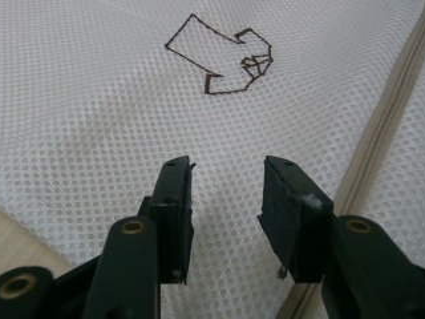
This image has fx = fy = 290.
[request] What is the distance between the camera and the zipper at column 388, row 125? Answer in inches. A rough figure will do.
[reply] 6 inches.
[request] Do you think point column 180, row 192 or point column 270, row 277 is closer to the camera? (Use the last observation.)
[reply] Point column 180, row 192.
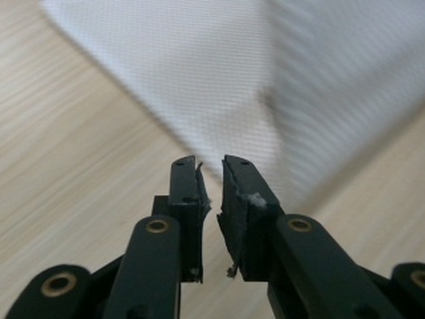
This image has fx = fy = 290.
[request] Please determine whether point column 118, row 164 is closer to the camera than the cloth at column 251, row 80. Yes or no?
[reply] Yes.
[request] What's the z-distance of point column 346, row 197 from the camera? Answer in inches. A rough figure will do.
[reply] 7 inches.
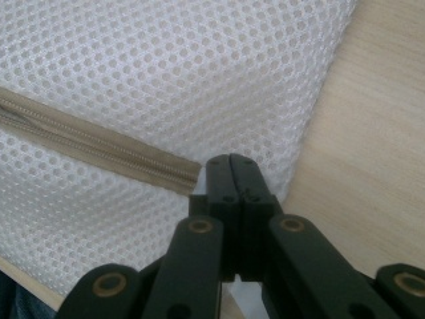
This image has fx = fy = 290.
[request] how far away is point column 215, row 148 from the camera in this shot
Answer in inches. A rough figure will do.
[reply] 4 inches.
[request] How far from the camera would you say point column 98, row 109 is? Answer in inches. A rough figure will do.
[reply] 5 inches.
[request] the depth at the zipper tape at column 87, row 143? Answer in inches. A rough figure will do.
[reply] 5 inches.
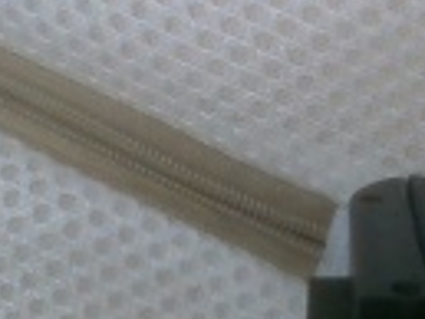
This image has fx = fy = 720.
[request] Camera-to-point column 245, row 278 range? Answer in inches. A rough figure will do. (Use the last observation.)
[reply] 4 inches.
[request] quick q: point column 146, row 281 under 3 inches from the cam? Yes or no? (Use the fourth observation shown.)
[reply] No.
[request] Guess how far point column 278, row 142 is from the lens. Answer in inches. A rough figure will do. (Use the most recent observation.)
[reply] 4 inches.
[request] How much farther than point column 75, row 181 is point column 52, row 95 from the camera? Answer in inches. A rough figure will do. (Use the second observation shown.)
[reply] 1 inch.
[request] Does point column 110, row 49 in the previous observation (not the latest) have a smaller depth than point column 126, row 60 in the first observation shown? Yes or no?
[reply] Yes.
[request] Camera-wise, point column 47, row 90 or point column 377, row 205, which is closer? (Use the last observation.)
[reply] Point column 377, row 205.
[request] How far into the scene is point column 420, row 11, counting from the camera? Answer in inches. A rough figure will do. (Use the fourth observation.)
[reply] 4 inches.
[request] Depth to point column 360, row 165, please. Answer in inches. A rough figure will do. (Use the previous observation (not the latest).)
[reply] 4 inches.
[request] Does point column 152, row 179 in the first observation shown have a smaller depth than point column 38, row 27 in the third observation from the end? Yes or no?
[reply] Yes.
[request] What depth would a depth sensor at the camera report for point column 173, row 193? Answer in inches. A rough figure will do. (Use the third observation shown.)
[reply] 4 inches.
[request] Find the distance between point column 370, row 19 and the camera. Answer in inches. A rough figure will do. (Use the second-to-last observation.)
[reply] 4 inches.
